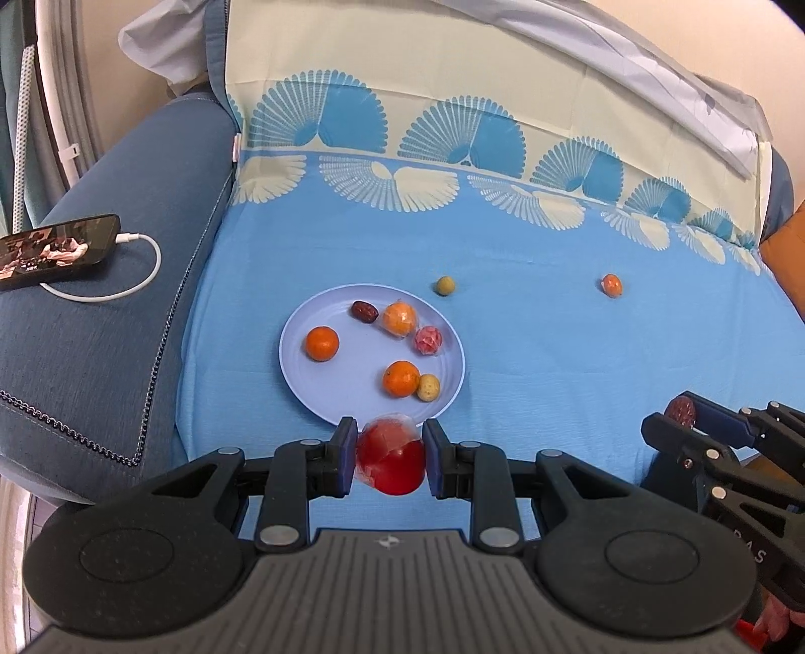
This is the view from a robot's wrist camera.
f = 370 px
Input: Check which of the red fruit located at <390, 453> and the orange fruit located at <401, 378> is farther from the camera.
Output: Depth comparison of the red fruit located at <390, 453> and the orange fruit located at <401, 378>: the farther is the orange fruit.
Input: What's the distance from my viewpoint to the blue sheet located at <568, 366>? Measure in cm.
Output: The depth of the blue sheet is 44.4 cm.
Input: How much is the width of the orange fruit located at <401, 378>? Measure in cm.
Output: The width across the orange fruit located at <401, 378> works out to 3.6 cm.
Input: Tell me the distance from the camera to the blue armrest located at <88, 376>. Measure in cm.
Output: The range from the camera to the blue armrest located at <88, 376> is 21.0 cm.
